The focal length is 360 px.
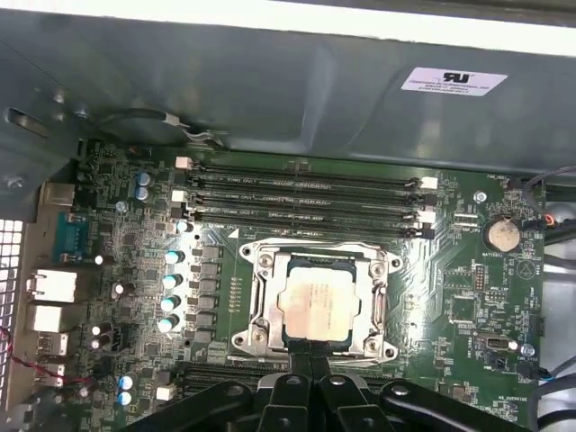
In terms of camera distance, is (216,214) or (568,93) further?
(216,214)

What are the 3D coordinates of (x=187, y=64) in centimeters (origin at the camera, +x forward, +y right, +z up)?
(12.6, -3.6, 5.5)

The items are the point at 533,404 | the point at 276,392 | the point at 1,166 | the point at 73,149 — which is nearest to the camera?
the point at 276,392

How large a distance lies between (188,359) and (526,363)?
0.707 feet

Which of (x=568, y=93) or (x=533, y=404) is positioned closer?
(x=568, y=93)

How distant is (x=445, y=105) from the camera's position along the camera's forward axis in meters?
0.141

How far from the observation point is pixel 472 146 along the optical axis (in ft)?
0.626

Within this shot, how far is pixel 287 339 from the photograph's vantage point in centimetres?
21.9

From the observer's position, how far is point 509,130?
0.162m

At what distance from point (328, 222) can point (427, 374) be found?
0.115m

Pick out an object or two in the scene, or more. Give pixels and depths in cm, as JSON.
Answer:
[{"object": "cpu", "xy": [317, 305], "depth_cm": 21.8}, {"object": "metal-framed socket", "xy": [256, 298], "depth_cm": 22.3}]

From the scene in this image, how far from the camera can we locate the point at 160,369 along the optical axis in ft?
0.732

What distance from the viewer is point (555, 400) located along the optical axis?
0.238 metres

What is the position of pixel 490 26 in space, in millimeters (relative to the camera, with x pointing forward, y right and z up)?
(82, 47, 45)

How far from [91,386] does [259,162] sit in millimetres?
173

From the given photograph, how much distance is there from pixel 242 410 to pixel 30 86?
151 millimetres

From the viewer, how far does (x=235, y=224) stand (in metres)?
0.229

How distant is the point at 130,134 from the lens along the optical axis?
206mm
